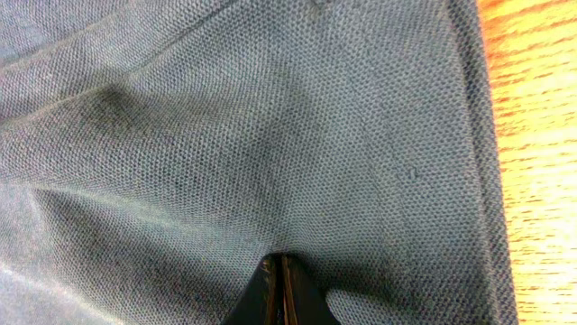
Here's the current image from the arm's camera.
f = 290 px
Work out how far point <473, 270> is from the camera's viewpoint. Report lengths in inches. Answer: 2.9
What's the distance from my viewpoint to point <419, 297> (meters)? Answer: 0.080
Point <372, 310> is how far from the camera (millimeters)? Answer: 84
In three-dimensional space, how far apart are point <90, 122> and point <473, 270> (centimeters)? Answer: 11.7
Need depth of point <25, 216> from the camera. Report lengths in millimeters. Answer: 113
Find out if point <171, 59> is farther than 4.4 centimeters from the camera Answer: yes
